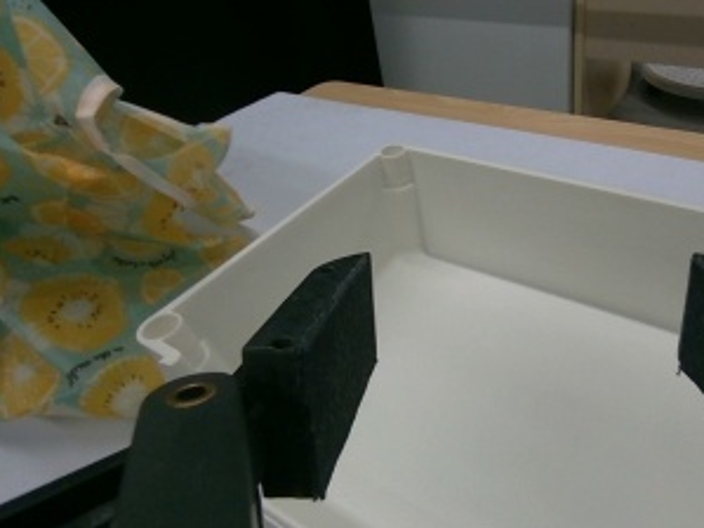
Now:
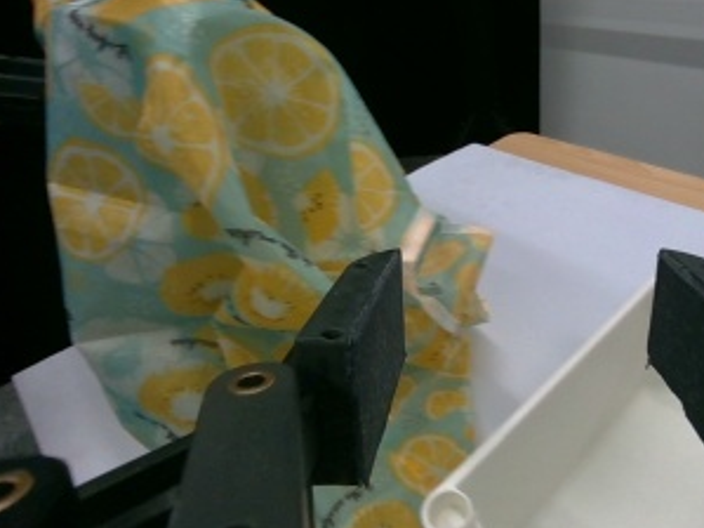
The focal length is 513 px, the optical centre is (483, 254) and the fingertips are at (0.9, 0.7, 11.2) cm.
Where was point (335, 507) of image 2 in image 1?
[80, 365]
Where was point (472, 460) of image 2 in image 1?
[194, 287]
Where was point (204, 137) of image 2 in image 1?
out of view
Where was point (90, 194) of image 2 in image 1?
out of view
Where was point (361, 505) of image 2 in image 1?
[109, 362]
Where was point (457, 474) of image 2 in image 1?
[177, 300]
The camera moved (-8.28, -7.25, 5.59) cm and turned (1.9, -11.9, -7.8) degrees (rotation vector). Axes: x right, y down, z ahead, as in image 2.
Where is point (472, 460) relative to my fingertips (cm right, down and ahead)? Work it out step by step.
Match in image 1: (194, 287)
Lens distortion: small
With the camera's turn undone = (194, 287) rotated by (-1.9, 11.9, 7.8) degrees = (318, 271)
Shift in y = 271 − 460 = -189 px
Pixels from centre = 271 − 254 = 17 px
Depth = (focal length × move down − pixels from centre × move ahead) ÷ shift = (513 × (-7.25) − 17 × 5.59) ÷ (-189) = (-3719.25 − 95.03) ÷ (-189) = -3814.28 ÷ (-189) = 20.2 cm
Right of the camera = (x − centre x) × depth ÷ focal length = (472 − 483) × 20.2 ÷ 513 = -0.4 cm
Down from the camera = (y − centre y) × depth ÷ focal length = (460 − 254) × 20.2 ÷ 513 = 8.1 cm
From the fingertips = (right, down, depth) − fingertips = (-0.4, 8.1, 20.2) − (0.9, 0.7, 11.2) = (-1.3, 7.4, 9.0) cm
Between the fingers? no
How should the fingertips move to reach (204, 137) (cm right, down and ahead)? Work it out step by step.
Match in image 1: out of view, so can't triangulate
Depth ≈ 18.4 cm
Right of the camera = (x − centre x) × depth ÷ focal length = (204 − 483) × 18.4 ÷ 513 = -10.0 cm
Down from the camera = (y − centre y) × depth ÷ focal length = (137 − 254) × 18.4 ÷ 513 = -4.2 cm
From the fingertips = (right, down, depth) − fingertips = (-10.0, -4.2, 18.4) − (0.9, 0.7, 11.2) = (-10.9, -4.9, 7.2) cm
Between the fingers? no
